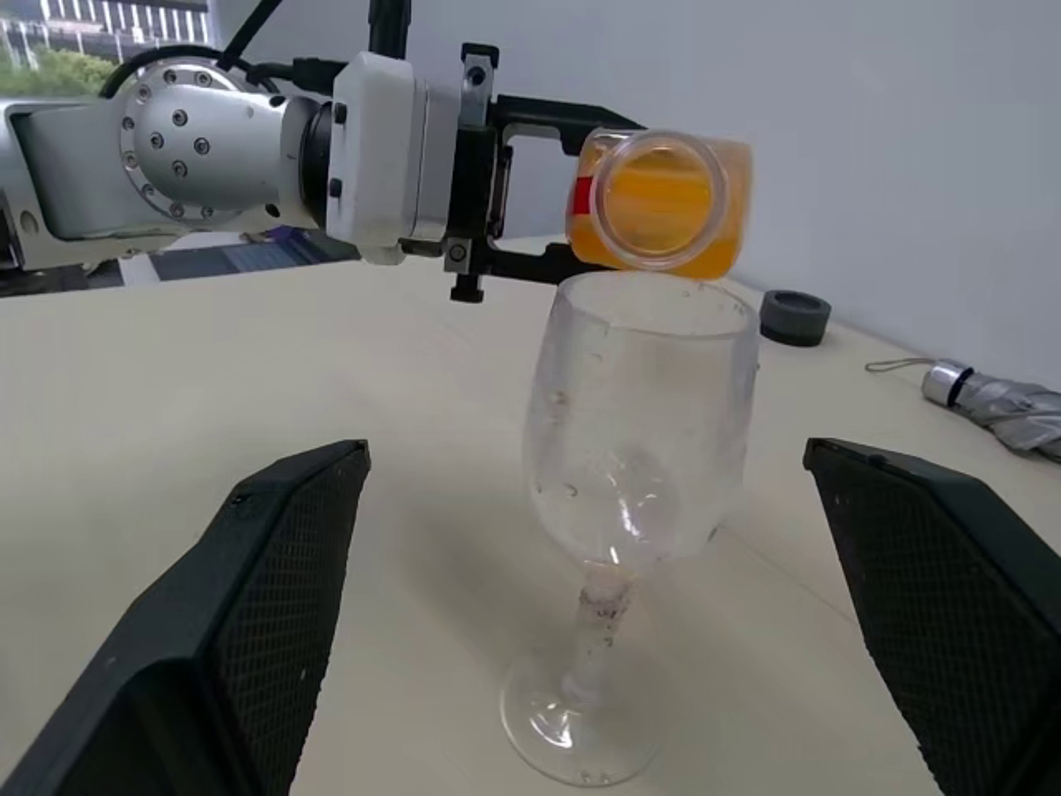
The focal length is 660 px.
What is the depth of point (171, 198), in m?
0.241
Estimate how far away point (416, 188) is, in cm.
20.8
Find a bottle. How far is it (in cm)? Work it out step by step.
Pixel: (657, 203)
Edge pixels: (572, 190), (746, 213)
Size in pixels = sqrt((746 - 572)**2 + (213 - 190)**2) = 176 px
Physical size ~ 5.2 cm
Distance = focal length * physical size / size in pixels = 660 * 5.2 / 176 = 19.5 cm
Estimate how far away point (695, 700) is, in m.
0.281
